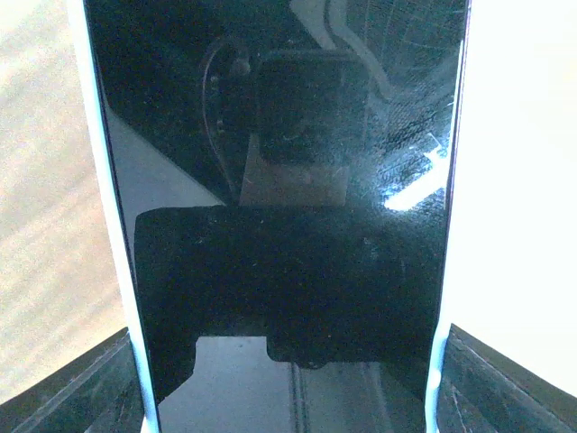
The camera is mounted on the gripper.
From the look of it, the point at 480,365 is 73 mm from the camera.
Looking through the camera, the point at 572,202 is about 185 mm away.
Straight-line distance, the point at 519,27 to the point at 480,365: 182 mm.
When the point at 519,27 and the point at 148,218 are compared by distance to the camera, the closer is the point at 148,218.
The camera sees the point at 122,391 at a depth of 80 mm.
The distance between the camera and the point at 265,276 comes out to 83 mm.
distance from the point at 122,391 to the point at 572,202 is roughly 222 mm
